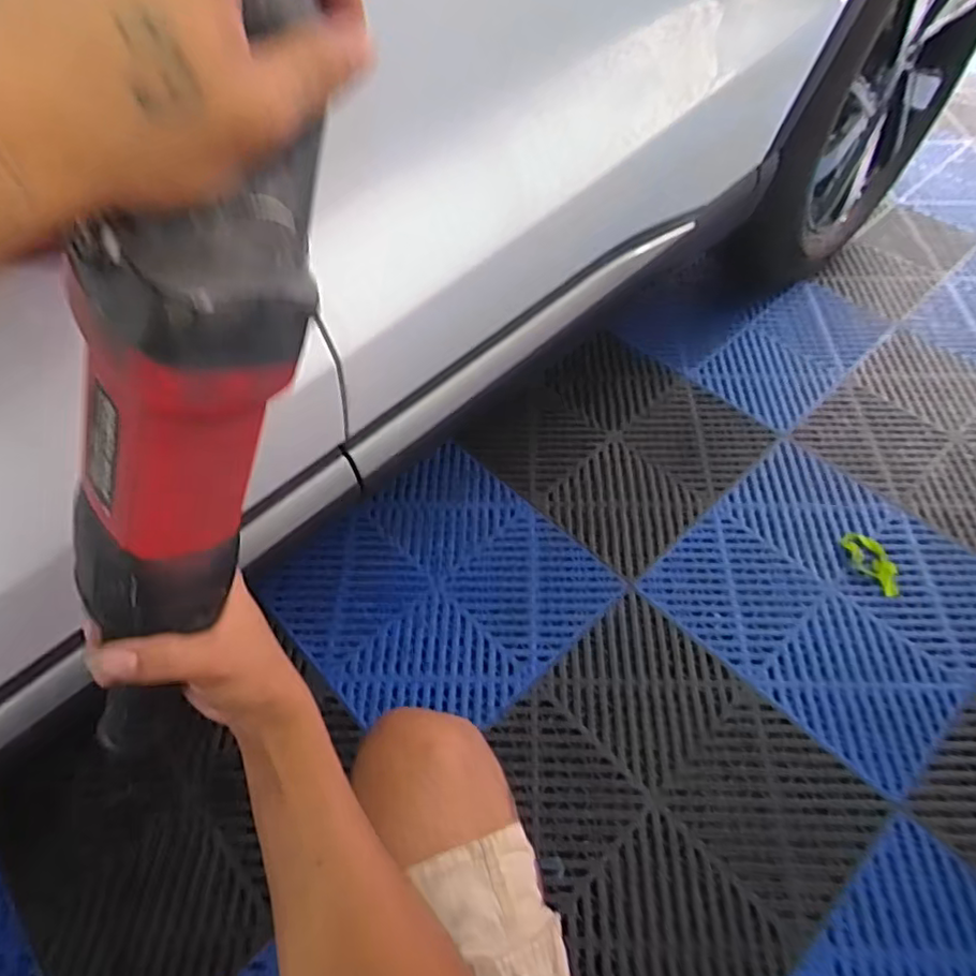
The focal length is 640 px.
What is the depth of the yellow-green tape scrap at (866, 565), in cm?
93.8
